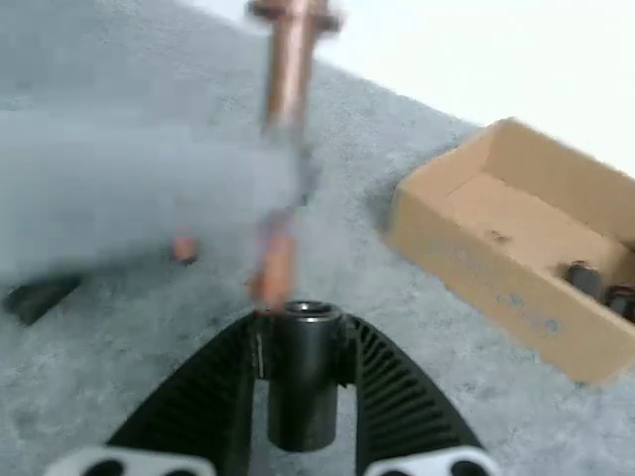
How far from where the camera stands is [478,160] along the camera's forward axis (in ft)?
1.212

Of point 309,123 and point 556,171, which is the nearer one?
point 556,171

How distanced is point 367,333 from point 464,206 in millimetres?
267

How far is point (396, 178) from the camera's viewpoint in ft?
1.229

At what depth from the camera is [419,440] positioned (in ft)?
0.264

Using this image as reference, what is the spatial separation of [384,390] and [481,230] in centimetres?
26.7

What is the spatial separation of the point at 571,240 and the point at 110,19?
0.540 meters

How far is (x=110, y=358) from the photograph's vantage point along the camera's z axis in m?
0.222

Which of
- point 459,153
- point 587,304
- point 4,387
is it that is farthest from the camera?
point 459,153

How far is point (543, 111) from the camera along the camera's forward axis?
16.86 inches

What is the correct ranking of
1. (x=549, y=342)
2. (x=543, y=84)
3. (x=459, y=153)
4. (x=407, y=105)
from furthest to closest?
1. (x=407, y=105)
2. (x=543, y=84)
3. (x=459, y=153)
4. (x=549, y=342)

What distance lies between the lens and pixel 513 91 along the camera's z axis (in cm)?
43.3

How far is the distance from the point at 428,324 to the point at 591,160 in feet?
0.618

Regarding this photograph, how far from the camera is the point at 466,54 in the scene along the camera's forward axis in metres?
0.438

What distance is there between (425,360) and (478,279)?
0.196 ft

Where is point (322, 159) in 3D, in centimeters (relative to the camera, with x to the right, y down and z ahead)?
(-0.6, -6.7, 37.8)

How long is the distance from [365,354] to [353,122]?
1.173 feet

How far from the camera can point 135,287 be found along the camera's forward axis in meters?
0.255

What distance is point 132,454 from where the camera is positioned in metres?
0.069

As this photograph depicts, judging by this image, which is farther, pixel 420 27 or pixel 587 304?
pixel 420 27

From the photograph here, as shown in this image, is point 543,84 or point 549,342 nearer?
point 549,342

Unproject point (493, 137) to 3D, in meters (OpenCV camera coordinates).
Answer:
(0.134, -0.083, 0.367)

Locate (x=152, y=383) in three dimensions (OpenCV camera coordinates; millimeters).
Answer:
(-85, 70, 216)
